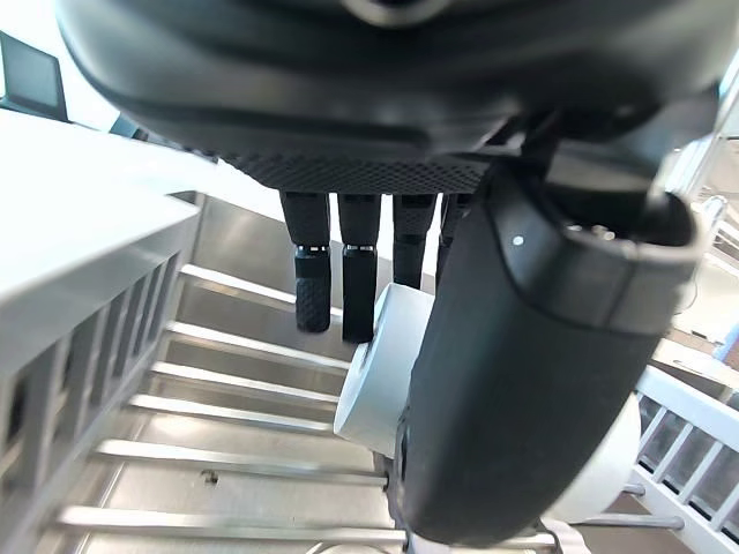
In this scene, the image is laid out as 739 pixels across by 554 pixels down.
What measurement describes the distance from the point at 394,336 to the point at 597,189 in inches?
3.17

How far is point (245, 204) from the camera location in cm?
28.4

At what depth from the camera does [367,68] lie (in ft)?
0.129

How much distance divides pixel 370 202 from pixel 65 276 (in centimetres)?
8.5

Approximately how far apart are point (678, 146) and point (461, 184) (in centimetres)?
3.7

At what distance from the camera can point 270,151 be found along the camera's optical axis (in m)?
0.054

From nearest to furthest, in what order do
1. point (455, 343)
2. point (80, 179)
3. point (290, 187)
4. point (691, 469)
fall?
point (455, 343), point (290, 187), point (80, 179), point (691, 469)

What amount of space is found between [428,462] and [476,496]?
1.0cm

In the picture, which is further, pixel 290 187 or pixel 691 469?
pixel 691 469

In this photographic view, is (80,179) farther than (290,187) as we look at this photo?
Yes

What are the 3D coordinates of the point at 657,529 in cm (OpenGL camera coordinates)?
(17.3, -15.0, -21.7)

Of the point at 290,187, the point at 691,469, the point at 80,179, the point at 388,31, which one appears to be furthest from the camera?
the point at 691,469

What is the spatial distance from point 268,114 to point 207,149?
0.017 meters

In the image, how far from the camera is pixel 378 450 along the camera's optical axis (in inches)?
4.81

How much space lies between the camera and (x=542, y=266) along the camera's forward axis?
0.044 metres

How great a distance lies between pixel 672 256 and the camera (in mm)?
44

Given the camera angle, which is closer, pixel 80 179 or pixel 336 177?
pixel 336 177

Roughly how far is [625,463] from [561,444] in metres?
0.127

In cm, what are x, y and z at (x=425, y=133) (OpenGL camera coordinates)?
(0.5, 2.2, -4.7)

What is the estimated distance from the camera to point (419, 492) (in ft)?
0.227

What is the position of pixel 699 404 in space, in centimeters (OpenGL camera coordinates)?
(21.3, -7.5, -23.3)

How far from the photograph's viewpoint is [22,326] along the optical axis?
0.235 ft

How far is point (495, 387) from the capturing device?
52mm
